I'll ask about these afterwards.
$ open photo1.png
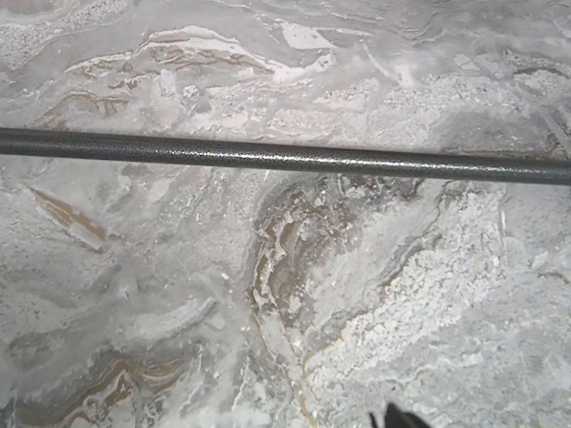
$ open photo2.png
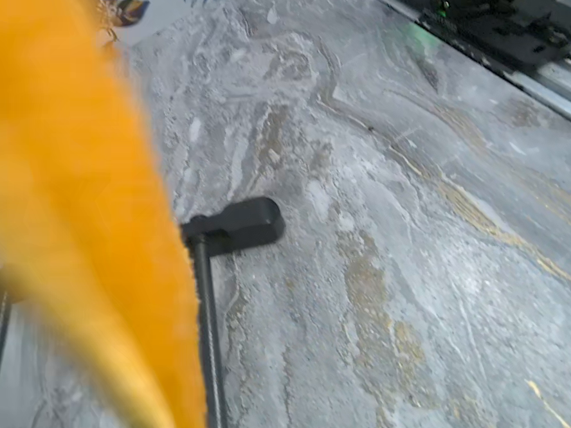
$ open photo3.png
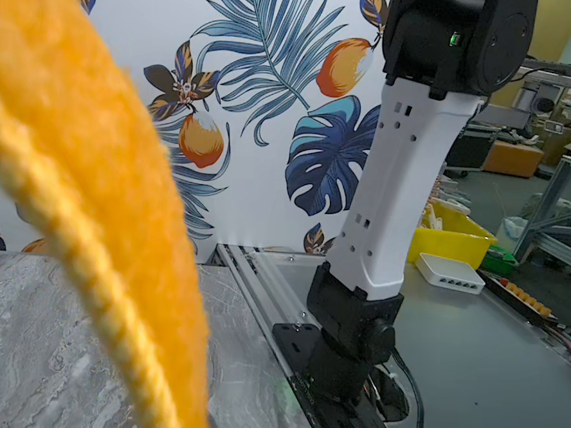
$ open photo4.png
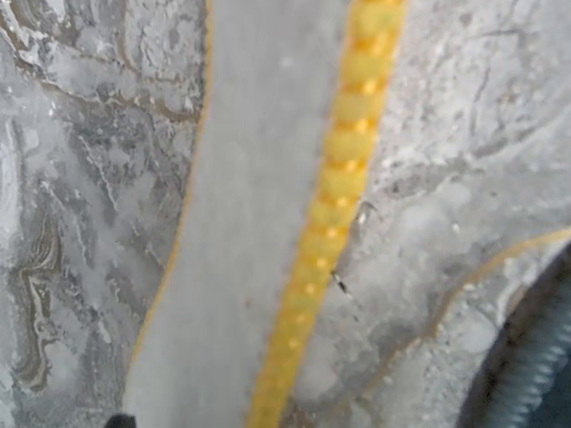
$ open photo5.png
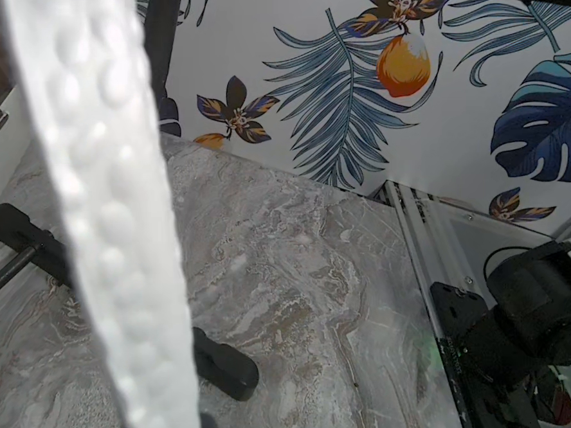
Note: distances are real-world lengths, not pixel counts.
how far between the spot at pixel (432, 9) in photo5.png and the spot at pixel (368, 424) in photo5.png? I'd say 49cm.
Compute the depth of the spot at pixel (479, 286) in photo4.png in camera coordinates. The spot at pixel (479, 286) in photo4.png sits about 10cm away.
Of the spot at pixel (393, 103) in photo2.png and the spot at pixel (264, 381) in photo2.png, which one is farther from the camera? That would be the spot at pixel (393, 103) in photo2.png.
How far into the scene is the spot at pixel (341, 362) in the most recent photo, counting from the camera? Roughly 49cm from the viewpoint.
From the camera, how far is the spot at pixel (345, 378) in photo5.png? I'd estimate 47cm.
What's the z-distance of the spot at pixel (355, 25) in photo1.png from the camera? Roughly 31cm from the viewpoint.
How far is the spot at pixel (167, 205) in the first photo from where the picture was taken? Close to 23cm.
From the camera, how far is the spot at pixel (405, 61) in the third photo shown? The spot at pixel (405, 61) in the third photo shown sits about 39cm away.
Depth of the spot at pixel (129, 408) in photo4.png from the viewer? About 14cm.
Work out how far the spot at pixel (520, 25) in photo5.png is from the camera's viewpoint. About 64cm from the camera.
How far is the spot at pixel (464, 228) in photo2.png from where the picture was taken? Roughly 34cm from the viewpoint.
